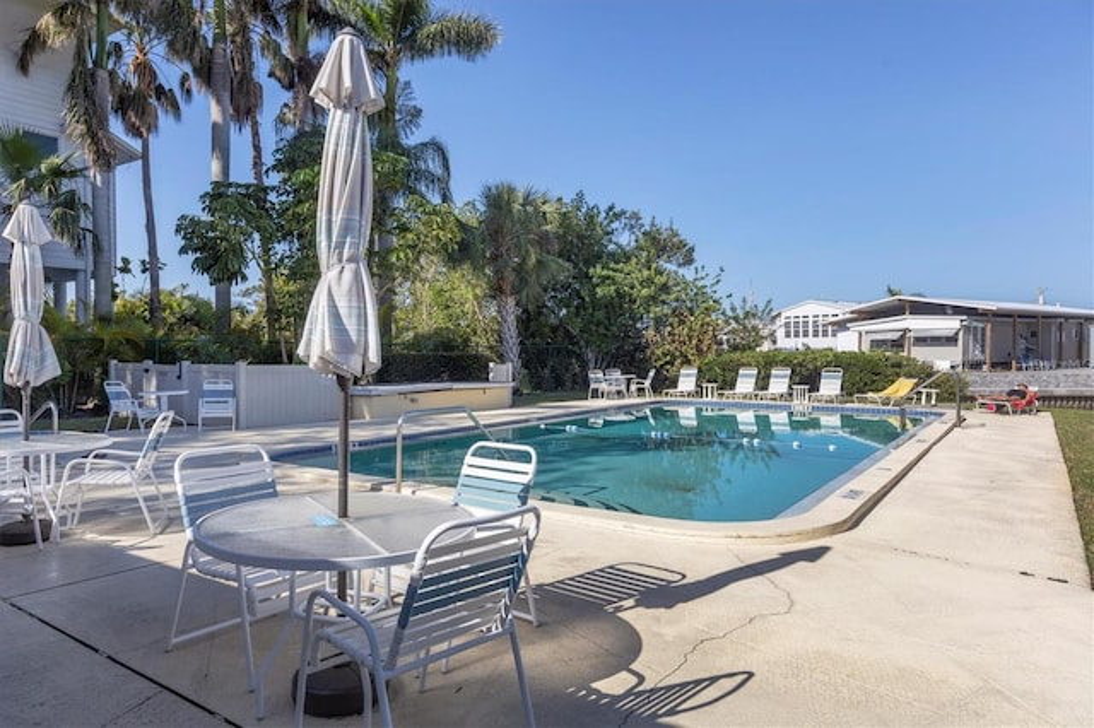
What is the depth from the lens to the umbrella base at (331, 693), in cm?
253.7
